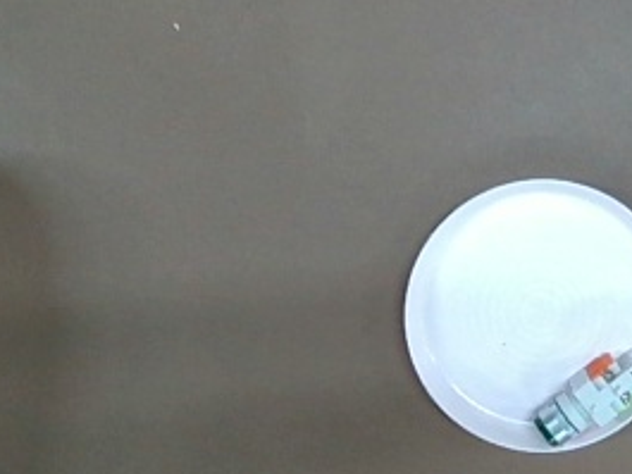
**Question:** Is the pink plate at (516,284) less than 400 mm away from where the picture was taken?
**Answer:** no

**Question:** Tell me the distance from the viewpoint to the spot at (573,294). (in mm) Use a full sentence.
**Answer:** Along the camera's viewing axis, the spot at (573,294) is 611 mm out.

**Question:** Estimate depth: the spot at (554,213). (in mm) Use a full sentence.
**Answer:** From the viewpoint of this photo, the spot at (554,213) is 608 mm away.

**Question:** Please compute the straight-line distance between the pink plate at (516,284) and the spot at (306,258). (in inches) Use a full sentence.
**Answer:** Going straight from the pink plate at (516,284) to the spot at (306,258) covers 5.7 in.

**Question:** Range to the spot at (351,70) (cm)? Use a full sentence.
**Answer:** The spot at (351,70) is at a depth of 63.3 cm.

